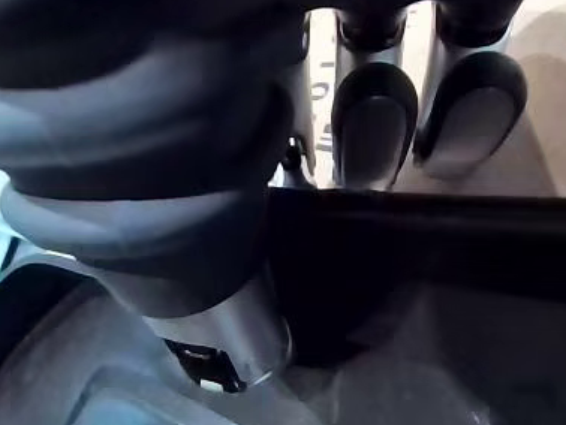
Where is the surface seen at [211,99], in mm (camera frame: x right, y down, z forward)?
(-7, -12, 49)

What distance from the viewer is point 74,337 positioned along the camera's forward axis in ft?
0.564

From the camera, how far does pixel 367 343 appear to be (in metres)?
0.097

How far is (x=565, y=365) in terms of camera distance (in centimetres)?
8.6

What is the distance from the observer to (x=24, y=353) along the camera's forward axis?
0.621 ft

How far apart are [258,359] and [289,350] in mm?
13

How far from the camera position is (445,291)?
95mm

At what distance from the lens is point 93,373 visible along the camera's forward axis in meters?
0.157

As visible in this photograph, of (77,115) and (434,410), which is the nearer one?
(77,115)

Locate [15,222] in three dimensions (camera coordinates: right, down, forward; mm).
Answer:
(-34, 1, 58)

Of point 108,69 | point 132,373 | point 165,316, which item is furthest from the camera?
point 132,373

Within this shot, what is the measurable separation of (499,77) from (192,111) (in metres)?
0.067

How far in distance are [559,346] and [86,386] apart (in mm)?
146

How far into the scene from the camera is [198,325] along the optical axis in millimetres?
73

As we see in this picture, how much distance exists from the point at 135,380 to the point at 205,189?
107 millimetres

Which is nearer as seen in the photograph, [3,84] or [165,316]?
[3,84]

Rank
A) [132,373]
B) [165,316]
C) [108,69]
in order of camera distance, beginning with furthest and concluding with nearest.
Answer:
[132,373] → [165,316] → [108,69]

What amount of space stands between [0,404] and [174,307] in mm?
171

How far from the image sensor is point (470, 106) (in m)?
0.094

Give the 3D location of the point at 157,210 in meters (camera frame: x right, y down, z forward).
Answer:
(-0.016, 0.000, 0.057)

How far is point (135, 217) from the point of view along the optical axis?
0.057 m
